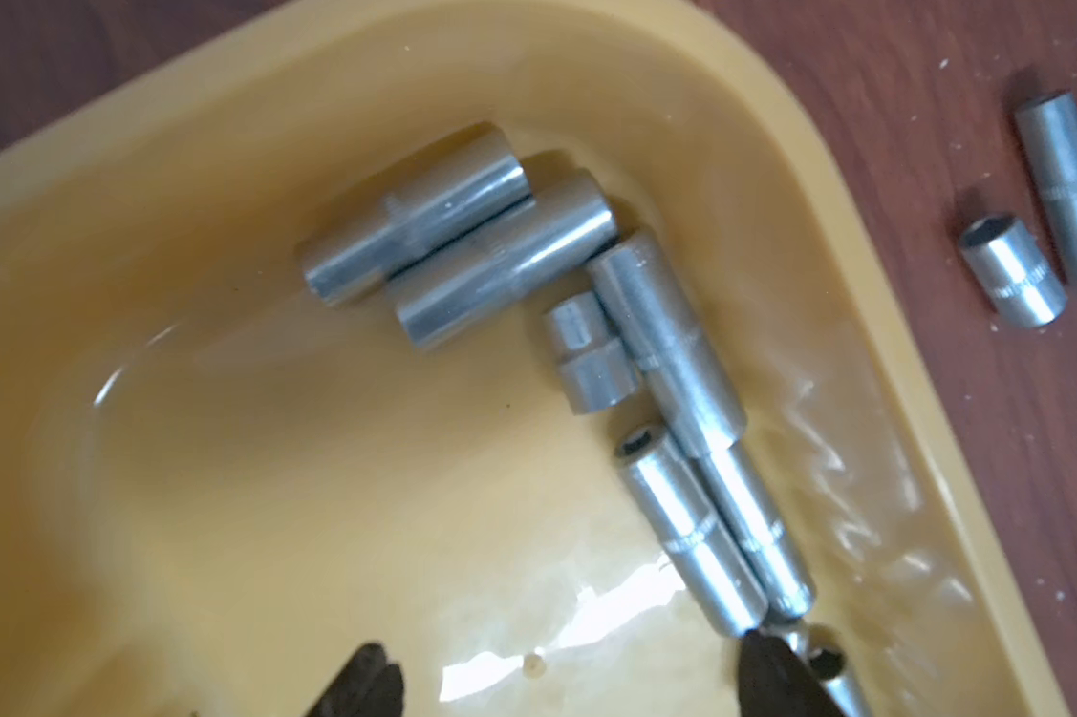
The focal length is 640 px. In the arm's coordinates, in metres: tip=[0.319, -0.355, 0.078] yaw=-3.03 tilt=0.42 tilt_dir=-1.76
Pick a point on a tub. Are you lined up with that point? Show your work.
Tub: pixel (515, 509)
Spot straight below the gripper: (549, 488)
Offset right in the image ≈ -0.009 m
Offset up in the image ≈ -0.005 m
Image right, in the arm's axes = (cos(yaw), sin(yaw)) = (cos(-3.03), sin(-3.03)) = (-0.994, -0.111)
Image up, in the arm's axes = (-sin(yaw), cos(yaw)) = (0.111, -0.994)
Move = offset right × image right + offset up × image up = -0.009 × (-0.994, -0.111) + (-0.005) × (0.111, -0.994) = (0.008, 0.006) m
Goal = tip + move = (0.319, -0.355) + (0.008, 0.006) = (0.327, -0.349) m
Distance to move = √(0.008² + 0.006²) = 0.010 m
Lined up (within 0.02 m)? 0.010 < 0.02, so yes
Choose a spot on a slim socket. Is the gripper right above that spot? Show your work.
Slim socket: pixel (691, 537)
Spot straight below the gripper: (549, 488)
Offset right in the image ≈ 0.032 m
Offset up in the image ≈ -0.010 m
Image right, in the arm's axes = (cos(yaw), sin(yaw)) = (cos(-3.03), sin(-3.03)) = (-0.994, -0.111)
Image up, in the arm's axes = (-sin(yaw), cos(yaw)) = (0.111, -0.994)
Move = offset right × image right + offset up × image up = 0.032 × (-0.994, -0.111) + (-0.010) × (0.111, -0.994) = (-0.033, 0.006) m
Goal = tip + move = (0.319, -0.355) + (-0.033, 0.006) = (0.286, -0.349) m
Distance to move = √((-0.033)² + 0.006²) = 0.034 m
Lined up (within 0.02 m)? 0.034 ≥ 0.02, so no
